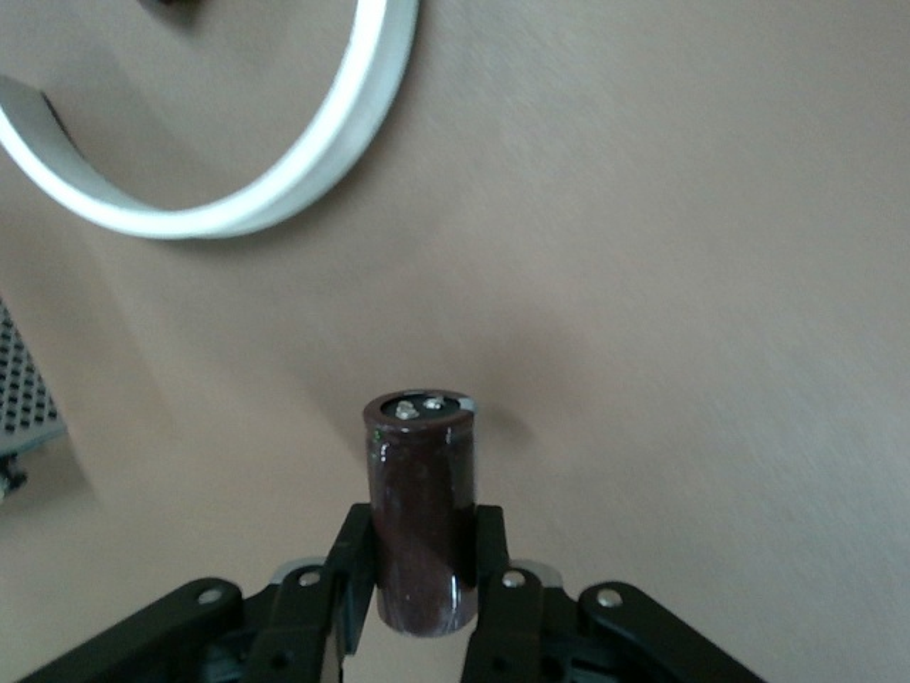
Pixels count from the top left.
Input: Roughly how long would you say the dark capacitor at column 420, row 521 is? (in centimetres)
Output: close to 6.5 centimetres
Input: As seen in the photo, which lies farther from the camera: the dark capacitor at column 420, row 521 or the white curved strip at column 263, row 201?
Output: Looks like the white curved strip.
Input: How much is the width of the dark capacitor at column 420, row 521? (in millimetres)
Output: Looks like 27 millimetres.
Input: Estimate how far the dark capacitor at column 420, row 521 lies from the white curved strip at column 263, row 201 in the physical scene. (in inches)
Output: About 4.2 inches.
